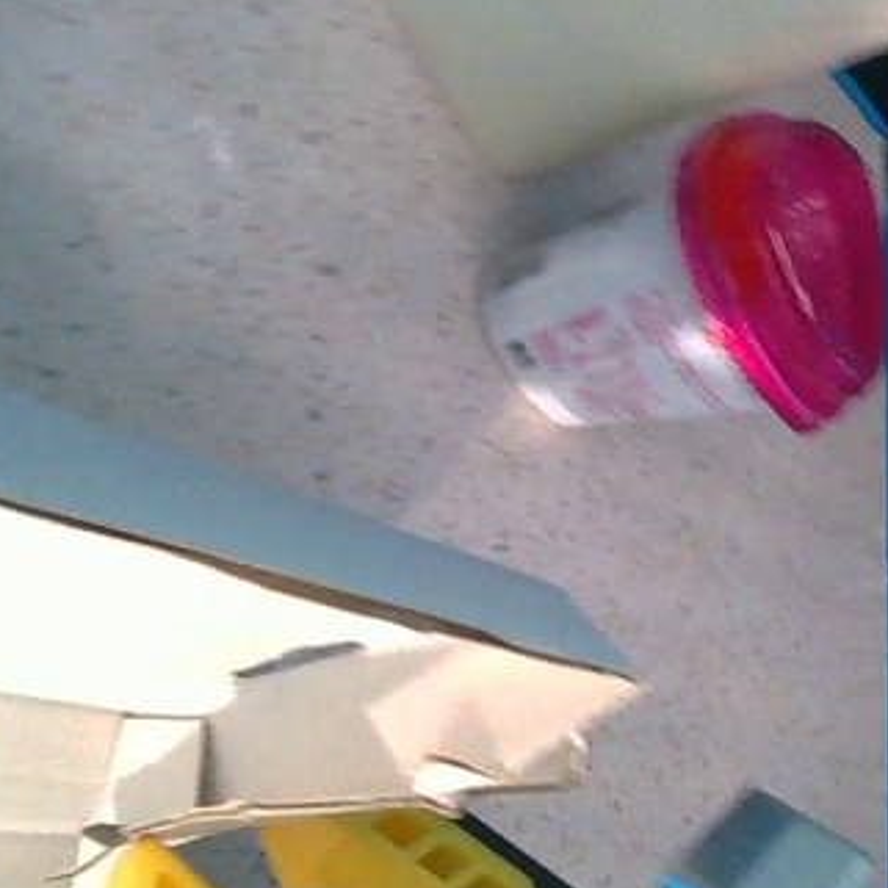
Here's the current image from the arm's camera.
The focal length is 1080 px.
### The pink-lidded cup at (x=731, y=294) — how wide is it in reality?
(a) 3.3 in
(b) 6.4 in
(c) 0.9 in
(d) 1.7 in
a

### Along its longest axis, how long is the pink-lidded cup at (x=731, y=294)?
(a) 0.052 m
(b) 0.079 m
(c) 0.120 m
c

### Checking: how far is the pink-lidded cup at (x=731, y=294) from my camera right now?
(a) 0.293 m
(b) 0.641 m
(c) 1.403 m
a

